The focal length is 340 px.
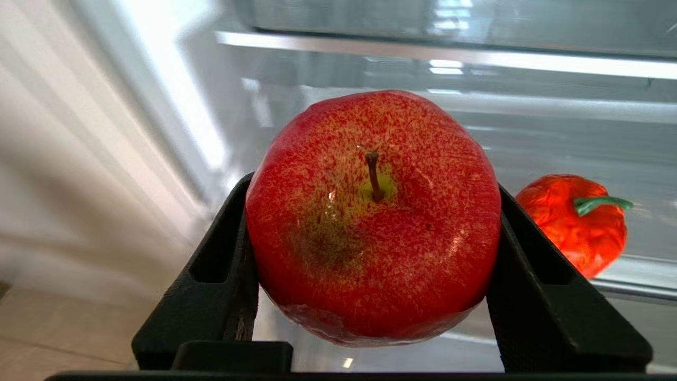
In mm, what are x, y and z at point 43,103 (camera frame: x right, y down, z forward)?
(-212, -62, 244)

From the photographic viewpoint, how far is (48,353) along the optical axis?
113.8cm

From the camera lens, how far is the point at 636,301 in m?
0.306

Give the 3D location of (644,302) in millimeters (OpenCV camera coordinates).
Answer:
(275, 101, 305)

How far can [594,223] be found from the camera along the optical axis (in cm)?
21.8

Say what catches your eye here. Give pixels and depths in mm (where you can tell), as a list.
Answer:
- red apple [373,217]
- bumpy red-orange fruit [574,225]: 218 mm

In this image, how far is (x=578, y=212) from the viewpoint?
219mm

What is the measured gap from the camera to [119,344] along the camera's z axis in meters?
1.131

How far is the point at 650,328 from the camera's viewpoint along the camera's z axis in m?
0.294

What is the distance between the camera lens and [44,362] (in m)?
1.125

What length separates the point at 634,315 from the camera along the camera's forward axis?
0.300 meters
